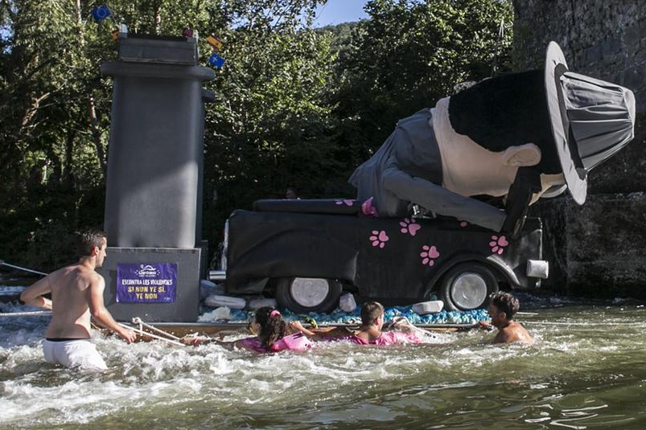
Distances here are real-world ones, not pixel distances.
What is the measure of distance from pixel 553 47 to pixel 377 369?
2.86m

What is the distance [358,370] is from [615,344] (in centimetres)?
219

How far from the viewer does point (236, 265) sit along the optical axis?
339 inches

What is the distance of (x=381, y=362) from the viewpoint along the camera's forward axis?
678 cm

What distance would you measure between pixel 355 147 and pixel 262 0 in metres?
3.66

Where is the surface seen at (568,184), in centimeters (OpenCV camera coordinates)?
(189, -23, 757)

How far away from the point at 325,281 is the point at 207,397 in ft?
10.0

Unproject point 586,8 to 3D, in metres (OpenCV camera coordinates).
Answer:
(3.74, -2.94, 13.77)

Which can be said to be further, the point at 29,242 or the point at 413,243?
the point at 29,242

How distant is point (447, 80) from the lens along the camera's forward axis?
21.3m

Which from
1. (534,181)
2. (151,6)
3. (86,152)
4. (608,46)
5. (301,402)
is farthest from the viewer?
(86,152)

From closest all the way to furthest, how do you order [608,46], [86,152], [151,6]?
[608,46] < [151,6] < [86,152]

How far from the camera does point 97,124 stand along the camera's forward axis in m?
20.8

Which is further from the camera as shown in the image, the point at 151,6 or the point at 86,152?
the point at 86,152

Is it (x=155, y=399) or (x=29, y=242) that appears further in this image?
(x=29, y=242)

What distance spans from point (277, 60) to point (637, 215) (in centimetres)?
1132

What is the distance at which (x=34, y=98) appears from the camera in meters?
21.1

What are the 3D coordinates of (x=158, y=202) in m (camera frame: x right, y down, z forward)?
(-1.36, -0.12, 8.90)

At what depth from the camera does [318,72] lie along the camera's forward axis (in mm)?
21163

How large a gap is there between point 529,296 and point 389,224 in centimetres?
423

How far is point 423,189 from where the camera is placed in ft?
27.1

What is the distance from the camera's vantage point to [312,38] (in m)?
21.3

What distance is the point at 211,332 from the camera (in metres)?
8.35
